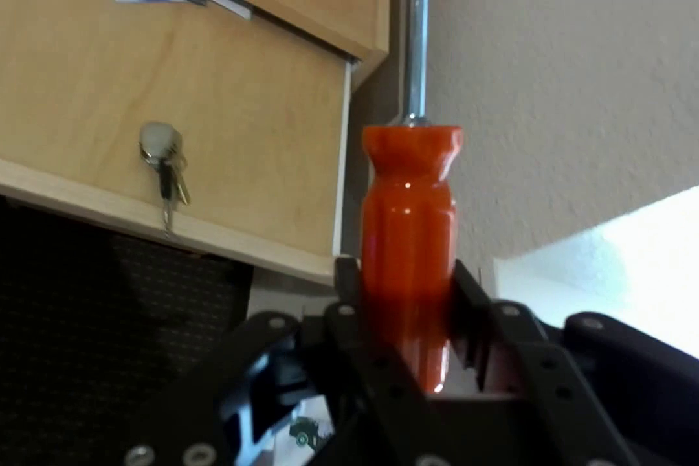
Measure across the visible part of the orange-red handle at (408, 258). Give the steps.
Physical size: about 2.7 cm
Endpoints: (362, 257), (454, 259)
Size in the image = sqrt((454 - 362)^2 + (259 - 257)^2) = 92 px
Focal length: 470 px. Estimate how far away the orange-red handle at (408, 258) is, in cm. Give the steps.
Distance from the camera = focal length * physical size / size in the image = 470 * 2.7 / 92 = 13.8 cm
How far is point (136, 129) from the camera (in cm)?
38.5
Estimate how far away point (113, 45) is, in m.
0.40
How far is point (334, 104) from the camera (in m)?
0.51
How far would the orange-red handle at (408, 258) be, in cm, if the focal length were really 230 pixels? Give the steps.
Distance from the camera = focal length * physical size / size in the image = 230 * 2.7 / 92 = 6.8 cm
